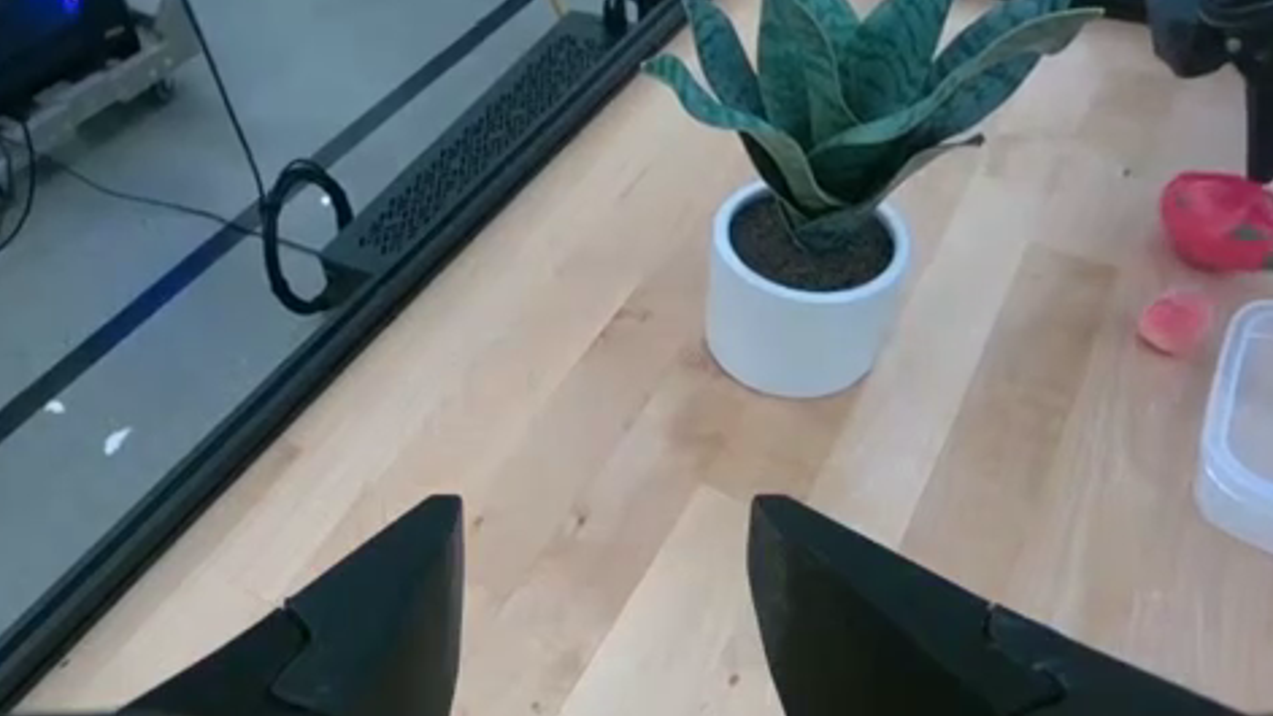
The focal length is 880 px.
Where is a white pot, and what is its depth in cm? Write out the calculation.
Location: (793, 339)
Endpoints: (712, 278), (895, 312)
Apparent span = sqrt((895 - 712)^2 + (312 - 278)^2) = 186 px
Real span ≈ 9.0 cm
Depth = focal length * real span / apparent span = 880 * 9.0 / 186 = 42.6 cm
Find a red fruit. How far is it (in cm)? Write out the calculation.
Location: (1220, 209)
Endpoints: (1227, 176), (1227, 271)
Apparent span = 271 - 176 = 95 px
Real span ≈ 5.3 cm
Depth = focal length * real span / apparent span = 880 * 5.3 / 95 = 49.1 cm
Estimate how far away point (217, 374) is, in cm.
176.7
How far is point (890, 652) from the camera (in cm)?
7.3
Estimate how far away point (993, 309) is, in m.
0.48
